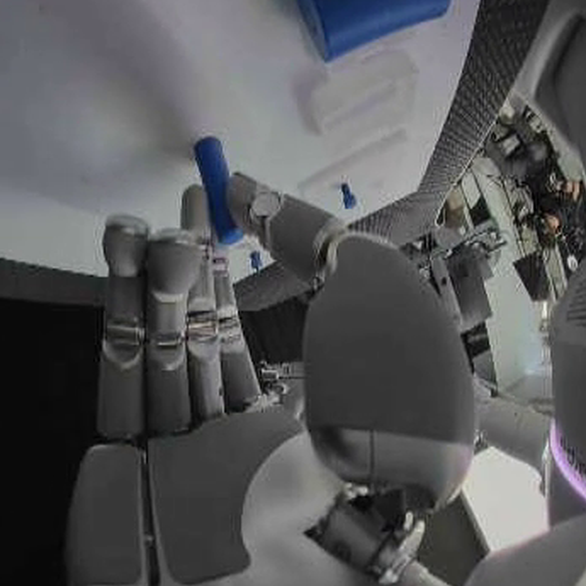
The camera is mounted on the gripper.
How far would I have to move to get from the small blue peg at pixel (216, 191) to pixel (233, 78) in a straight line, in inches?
~1.9 inches
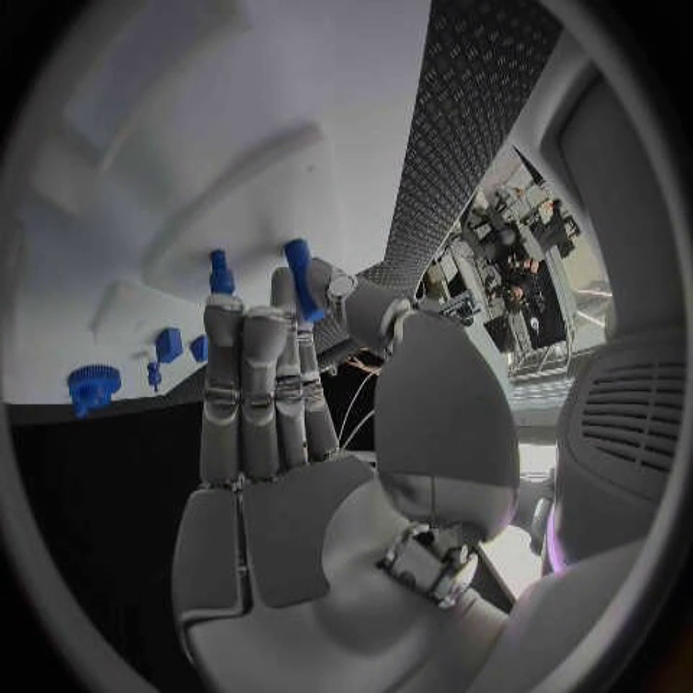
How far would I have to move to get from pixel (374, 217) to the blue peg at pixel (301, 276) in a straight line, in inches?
~3.0 inches
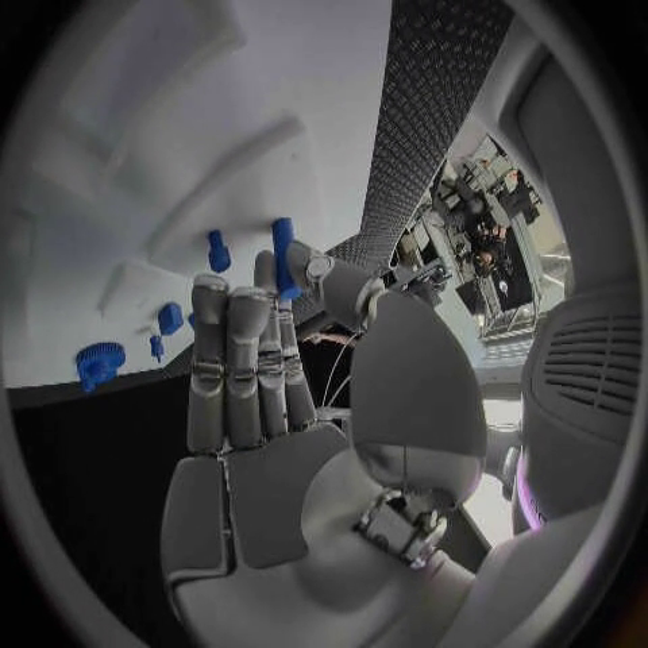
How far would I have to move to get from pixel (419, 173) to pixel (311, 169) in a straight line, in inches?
~5.6 inches
